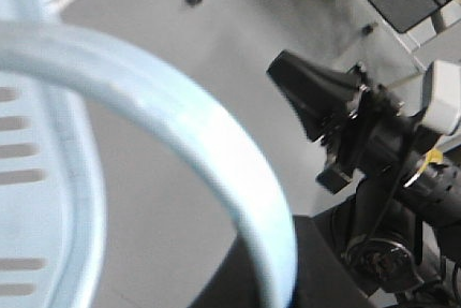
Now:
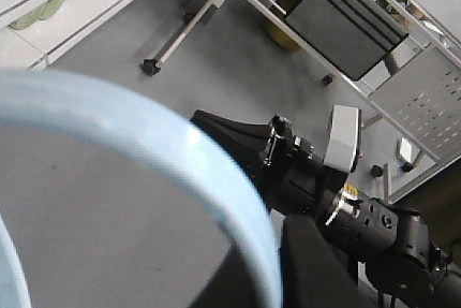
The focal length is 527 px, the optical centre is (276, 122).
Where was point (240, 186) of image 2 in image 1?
moved
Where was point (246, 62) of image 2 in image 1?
[288, 2]
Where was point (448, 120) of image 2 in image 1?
out of view
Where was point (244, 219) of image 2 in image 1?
moved
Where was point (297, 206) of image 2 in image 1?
[379, 164]
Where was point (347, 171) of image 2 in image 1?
[444, 133]
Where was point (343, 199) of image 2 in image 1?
[427, 162]
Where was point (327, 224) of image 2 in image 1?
[406, 186]
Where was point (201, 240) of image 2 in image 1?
hidden
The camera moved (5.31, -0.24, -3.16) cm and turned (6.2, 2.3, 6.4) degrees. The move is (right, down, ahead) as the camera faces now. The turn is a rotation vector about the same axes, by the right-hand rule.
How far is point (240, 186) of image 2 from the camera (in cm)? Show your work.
In image 1: it moved, so can't triangulate
Estimated depth ≈ 9.3 cm
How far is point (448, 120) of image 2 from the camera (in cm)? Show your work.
In image 1: out of view, so can't triangulate
Estimated depth ≈ 219.1 cm
